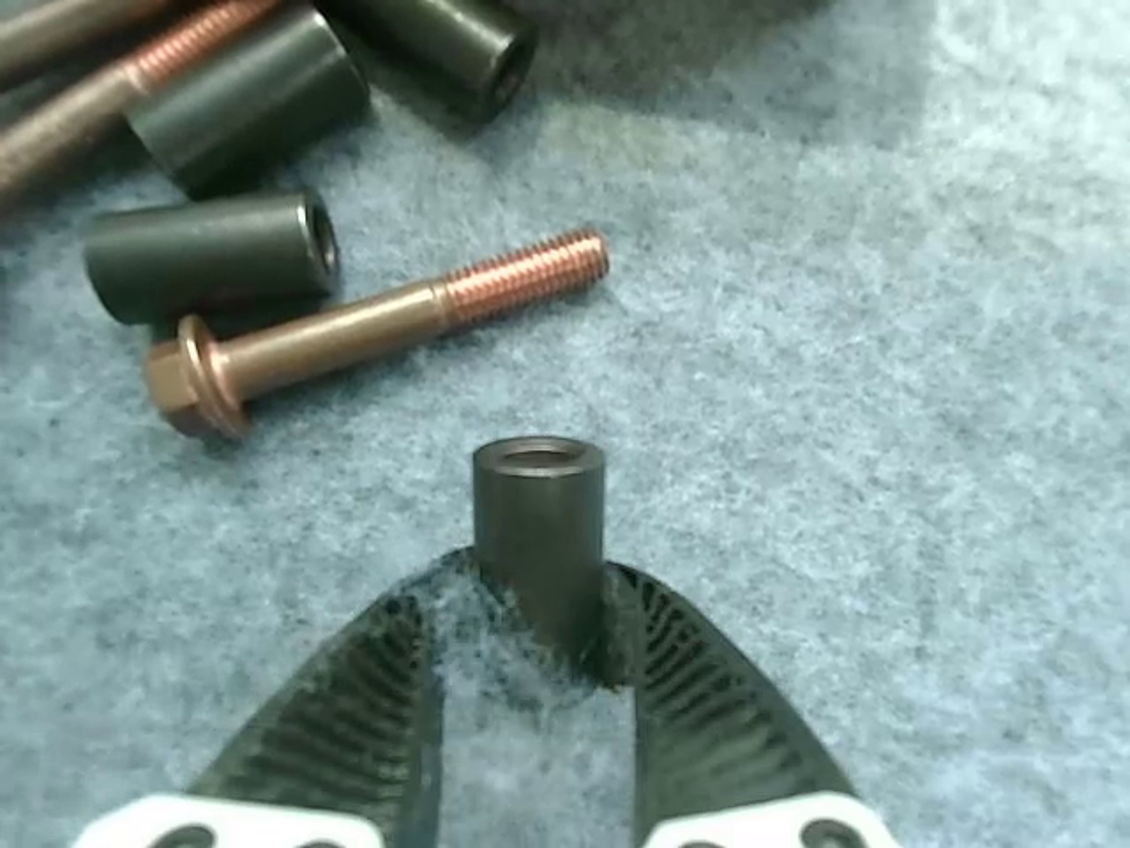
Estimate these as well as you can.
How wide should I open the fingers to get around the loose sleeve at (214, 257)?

The loose sleeve at (214, 257) is roughly 1.7 cm across.

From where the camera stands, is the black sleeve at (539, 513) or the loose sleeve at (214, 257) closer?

Of the loose sleeve at (214, 257) and the black sleeve at (539, 513), the one nearer the lens is the black sleeve.

